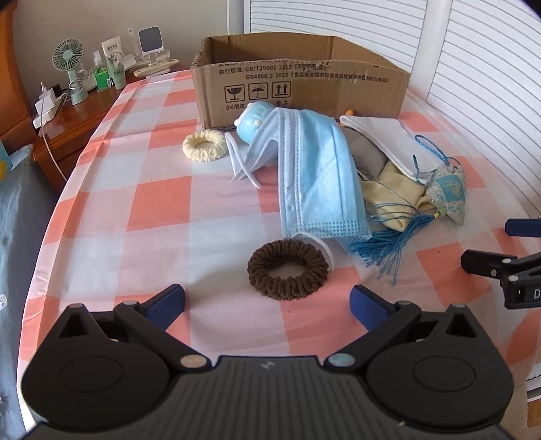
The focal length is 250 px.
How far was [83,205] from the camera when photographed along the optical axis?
194 mm

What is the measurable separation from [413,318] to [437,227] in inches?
5.80

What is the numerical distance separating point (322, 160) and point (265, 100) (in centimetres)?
12.8

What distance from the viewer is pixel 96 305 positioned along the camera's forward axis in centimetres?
13.9

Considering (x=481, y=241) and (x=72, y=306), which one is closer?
(x=72, y=306)

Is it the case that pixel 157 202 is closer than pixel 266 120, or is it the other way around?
pixel 266 120

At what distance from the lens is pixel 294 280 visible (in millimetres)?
140

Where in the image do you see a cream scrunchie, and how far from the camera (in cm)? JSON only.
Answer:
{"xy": [204, 146], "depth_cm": 24.0}

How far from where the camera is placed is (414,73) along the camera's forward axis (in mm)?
383

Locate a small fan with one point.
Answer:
[69, 64]

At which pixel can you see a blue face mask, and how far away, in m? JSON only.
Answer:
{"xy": [318, 179], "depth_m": 0.159}

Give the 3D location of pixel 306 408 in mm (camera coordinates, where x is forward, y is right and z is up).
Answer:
(42, 8, -38)

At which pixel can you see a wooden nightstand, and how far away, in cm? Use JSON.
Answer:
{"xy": [78, 112], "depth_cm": 46.6}

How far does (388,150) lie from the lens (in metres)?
0.211

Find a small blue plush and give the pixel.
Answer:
(254, 122)

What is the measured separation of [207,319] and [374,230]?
130 mm

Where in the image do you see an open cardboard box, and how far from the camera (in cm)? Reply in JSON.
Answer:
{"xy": [298, 85], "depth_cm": 23.2}

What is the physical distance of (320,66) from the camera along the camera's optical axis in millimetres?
217

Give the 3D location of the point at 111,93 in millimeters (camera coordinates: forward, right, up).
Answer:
(513, -423, 356)

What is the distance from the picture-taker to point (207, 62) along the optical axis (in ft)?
1.006

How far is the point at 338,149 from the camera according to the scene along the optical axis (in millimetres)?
154

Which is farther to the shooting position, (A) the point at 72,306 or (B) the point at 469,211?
(B) the point at 469,211

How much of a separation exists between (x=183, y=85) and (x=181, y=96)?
0.173 feet
